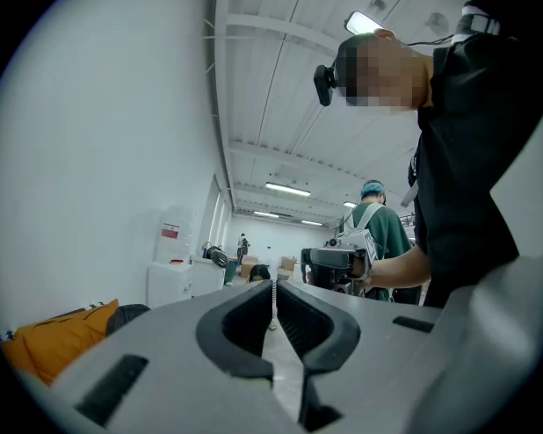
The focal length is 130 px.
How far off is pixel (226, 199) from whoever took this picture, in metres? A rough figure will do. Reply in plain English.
From where the picture was taken, pixel (226, 199) is about 4.17 metres away.

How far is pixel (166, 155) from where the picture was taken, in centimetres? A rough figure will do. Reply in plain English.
Looking through the camera, pixel (166, 155) is about 85 centimetres away.

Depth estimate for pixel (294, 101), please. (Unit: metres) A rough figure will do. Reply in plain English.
Seen from the camera, pixel (294, 101) lies at a depth of 1.33 metres.

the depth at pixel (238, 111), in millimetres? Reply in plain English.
The camera sees pixel (238, 111) at a depth of 1527 millimetres.

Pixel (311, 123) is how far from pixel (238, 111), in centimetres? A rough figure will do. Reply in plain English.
The estimated distance from pixel (311, 123) to pixel (238, 111) is 103 centimetres.

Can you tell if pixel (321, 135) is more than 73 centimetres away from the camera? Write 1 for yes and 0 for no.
1

